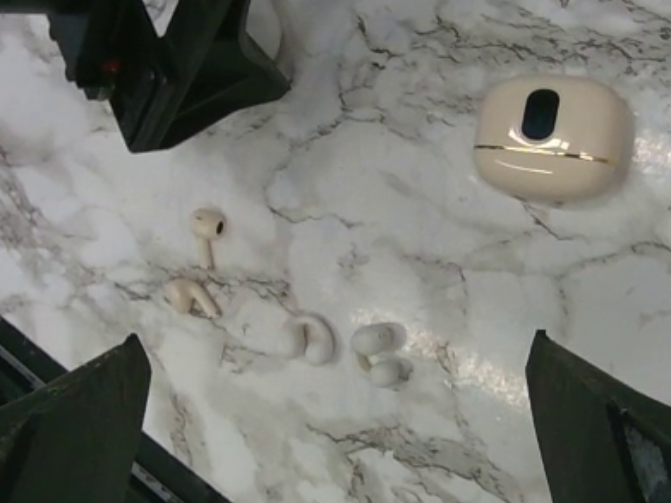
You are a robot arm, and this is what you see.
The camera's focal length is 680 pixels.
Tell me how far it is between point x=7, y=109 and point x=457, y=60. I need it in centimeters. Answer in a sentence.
The straight-line distance between point x=7, y=109 and point x=457, y=60 is 32.1 cm.

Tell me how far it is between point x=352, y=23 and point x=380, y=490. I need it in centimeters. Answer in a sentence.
The straight-line distance between point x=352, y=23 and point x=380, y=490 is 21.3 cm.

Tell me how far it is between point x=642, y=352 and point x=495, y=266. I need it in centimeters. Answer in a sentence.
The straight-line distance between point x=642, y=352 and point x=495, y=266 is 6.5 cm.

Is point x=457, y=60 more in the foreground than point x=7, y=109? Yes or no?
Yes

